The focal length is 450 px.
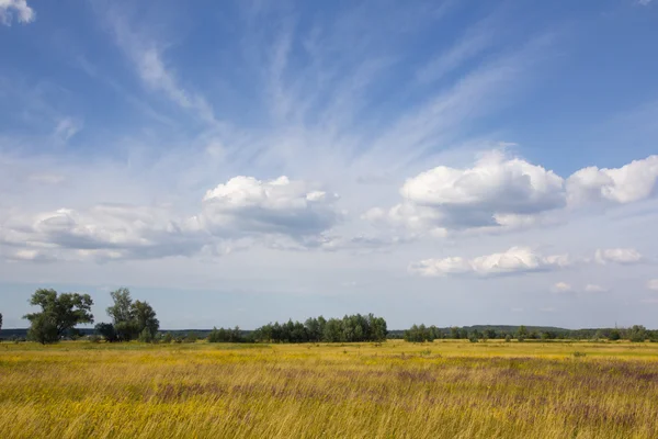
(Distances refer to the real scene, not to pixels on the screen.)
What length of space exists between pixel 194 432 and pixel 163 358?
29019 millimetres

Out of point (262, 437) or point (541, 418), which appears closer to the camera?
point (262, 437)

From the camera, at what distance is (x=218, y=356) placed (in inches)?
1522

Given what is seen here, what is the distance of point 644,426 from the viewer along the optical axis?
856 cm

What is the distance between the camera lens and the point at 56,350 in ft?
169

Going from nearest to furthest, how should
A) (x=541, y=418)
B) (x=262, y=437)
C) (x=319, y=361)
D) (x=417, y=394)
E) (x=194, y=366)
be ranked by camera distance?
(x=262, y=437) < (x=541, y=418) < (x=417, y=394) < (x=194, y=366) < (x=319, y=361)

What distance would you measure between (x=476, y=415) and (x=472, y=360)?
77.0 ft

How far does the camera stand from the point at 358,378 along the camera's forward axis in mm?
17828

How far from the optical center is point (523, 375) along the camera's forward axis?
767 inches

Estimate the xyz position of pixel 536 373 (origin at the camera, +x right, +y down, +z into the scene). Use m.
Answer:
(9.60, 7.12, 20.64)

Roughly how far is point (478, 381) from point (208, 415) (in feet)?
39.5

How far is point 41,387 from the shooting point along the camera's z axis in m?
14.8

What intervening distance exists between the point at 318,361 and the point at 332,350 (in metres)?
24.0

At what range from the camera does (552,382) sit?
17.0 meters

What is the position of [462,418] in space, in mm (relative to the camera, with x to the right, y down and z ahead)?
(2582, 3856, 8656)

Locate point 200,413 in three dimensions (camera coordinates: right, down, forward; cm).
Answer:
(-254, 382, 881)

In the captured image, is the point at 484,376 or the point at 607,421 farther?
the point at 484,376

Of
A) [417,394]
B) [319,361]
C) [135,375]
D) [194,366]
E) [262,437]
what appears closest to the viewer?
[262,437]

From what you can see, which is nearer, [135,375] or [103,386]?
[103,386]

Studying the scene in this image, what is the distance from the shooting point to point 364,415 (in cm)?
943

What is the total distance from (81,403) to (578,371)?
21.7 m

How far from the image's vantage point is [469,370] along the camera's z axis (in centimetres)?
2152

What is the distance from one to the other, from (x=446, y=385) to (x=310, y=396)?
6102 mm
